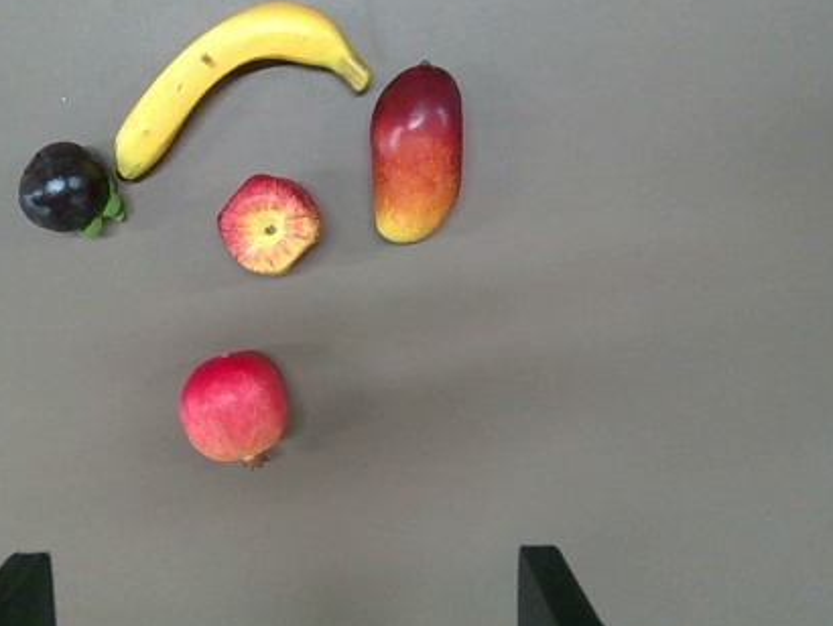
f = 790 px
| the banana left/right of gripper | Left. |
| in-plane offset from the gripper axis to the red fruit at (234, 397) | Left by 6.5 cm, down by 6.1 cm. |
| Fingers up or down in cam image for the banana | Up. |
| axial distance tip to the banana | 37.6 cm. |
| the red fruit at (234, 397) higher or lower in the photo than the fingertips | Higher. |
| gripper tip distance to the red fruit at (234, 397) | 39.4 cm. |
